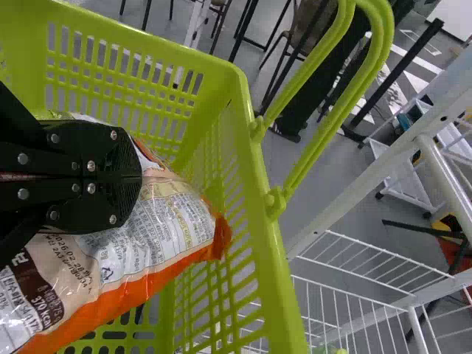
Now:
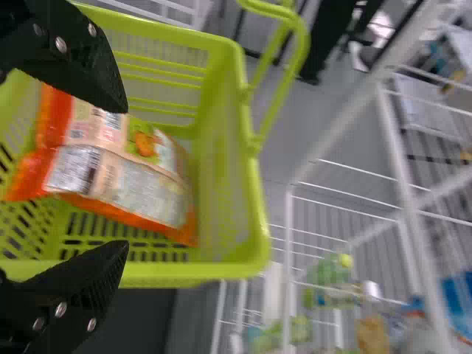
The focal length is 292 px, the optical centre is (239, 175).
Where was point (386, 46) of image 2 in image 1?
[359, 113]
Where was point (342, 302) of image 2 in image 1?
out of view
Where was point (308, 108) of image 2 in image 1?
[288, 164]
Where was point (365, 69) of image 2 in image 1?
[343, 133]
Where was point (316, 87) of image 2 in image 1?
[297, 144]
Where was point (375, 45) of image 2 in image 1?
[351, 111]
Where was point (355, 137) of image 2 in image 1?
[334, 198]
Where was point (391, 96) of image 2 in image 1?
[367, 160]
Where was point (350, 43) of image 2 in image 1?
[328, 107]
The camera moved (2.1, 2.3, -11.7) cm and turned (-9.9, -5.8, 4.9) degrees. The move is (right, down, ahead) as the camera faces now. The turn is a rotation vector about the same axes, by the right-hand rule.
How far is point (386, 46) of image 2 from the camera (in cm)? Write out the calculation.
Match in image 1: (359, 113)
Lens distortion: small
Corrected for the turn = (359, 113) rotated by (9.9, 5.8, -4.9) degrees = (395, 40)
Disparity in x = 395 − 386 = 9 px, too small to triangulate
Estimated depth ≈ 223.9 cm
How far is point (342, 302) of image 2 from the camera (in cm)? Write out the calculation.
Match in image 1: out of view, so can't triangulate
Estimated depth ≈ 64.8 cm
